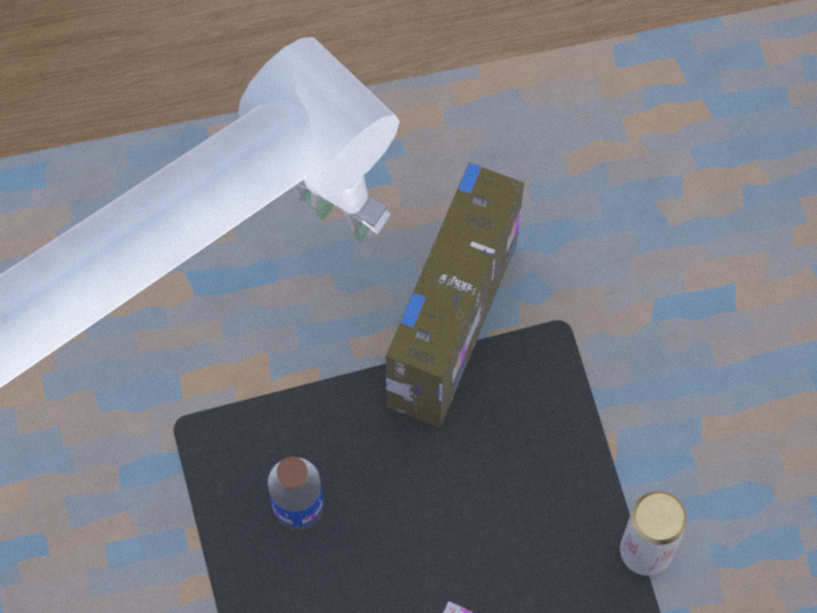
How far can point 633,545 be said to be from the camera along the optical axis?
221.2cm

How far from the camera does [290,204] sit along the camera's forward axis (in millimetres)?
2428

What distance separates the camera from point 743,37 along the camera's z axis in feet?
8.183

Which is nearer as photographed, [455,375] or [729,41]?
[455,375]

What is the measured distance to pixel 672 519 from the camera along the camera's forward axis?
2.172 m

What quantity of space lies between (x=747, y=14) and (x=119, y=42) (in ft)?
3.771

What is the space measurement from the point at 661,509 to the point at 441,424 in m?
0.273

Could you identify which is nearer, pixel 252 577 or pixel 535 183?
pixel 252 577

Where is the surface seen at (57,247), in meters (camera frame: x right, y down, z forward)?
(-0.268, -0.045, 1.748)

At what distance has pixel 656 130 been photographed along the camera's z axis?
8.061 feet

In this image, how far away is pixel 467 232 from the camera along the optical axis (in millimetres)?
2237

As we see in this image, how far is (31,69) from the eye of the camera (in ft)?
10.896

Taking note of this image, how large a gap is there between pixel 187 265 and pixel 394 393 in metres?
0.276

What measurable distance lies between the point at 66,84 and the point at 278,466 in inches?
49.89

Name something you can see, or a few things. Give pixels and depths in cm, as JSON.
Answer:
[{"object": "box", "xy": [453, 294], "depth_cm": 221.5}, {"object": "bottle", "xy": [296, 493], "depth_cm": 221.0}]

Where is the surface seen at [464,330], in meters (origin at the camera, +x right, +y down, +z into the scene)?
(0.055, 0.024, 2.226)

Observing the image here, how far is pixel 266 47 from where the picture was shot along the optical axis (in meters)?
3.332
